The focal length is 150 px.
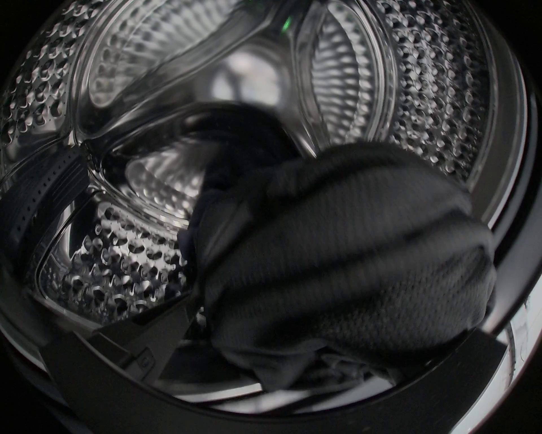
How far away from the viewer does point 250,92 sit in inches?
4.94

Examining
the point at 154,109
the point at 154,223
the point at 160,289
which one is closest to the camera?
the point at 154,109

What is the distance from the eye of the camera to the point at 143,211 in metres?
0.191

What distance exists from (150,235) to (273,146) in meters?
0.228

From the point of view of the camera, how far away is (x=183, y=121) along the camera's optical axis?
12.8 centimetres

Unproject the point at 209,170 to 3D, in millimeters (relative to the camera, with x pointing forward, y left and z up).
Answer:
(187, 83, 63)

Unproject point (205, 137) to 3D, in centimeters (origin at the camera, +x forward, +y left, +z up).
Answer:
(15.3, 7.7, 9.4)

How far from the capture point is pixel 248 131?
0.162 meters

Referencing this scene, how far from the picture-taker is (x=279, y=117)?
0.154 meters

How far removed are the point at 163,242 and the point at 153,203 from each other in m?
0.064

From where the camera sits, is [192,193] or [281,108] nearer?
[281,108]

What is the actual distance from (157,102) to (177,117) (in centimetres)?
3.0

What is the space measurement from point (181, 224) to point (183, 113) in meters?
0.174

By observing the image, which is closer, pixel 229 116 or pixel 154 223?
pixel 229 116

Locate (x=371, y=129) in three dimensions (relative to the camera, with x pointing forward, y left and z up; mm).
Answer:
(213, -187, 161)

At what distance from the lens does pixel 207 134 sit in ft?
0.496

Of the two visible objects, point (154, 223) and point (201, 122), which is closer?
point (201, 122)

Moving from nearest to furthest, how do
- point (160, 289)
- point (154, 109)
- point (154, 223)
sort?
point (154, 109) → point (160, 289) → point (154, 223)

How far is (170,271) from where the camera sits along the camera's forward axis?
0.179 metres

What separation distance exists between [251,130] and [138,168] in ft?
0.539

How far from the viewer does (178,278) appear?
182 mm

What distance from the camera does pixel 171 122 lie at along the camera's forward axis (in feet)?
0.406
